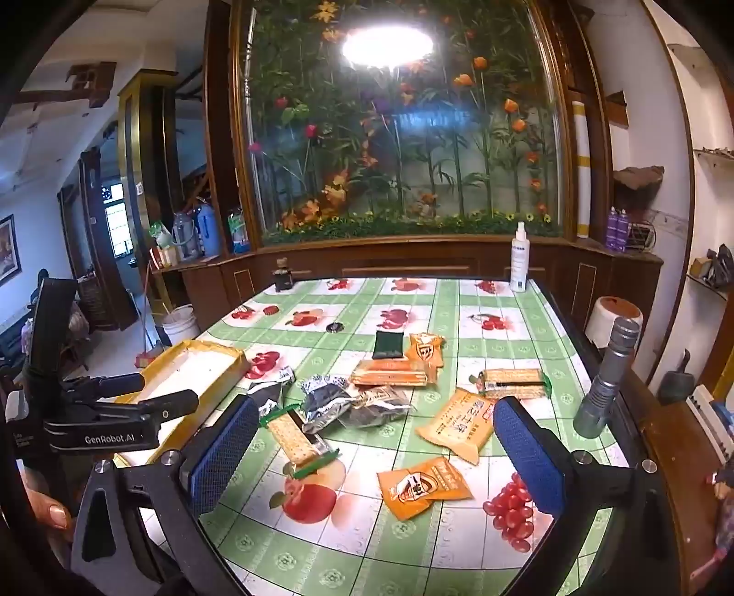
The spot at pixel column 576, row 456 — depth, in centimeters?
That's 6.1 cm.
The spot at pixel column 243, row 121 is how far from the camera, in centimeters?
Roughly 131.5 cm.
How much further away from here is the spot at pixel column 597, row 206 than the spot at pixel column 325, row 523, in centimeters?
Looks like 88.3 cm.
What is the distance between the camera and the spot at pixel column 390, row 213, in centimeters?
About 143.0 cm.
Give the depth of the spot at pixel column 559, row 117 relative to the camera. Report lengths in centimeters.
It's 93.9 cm away.
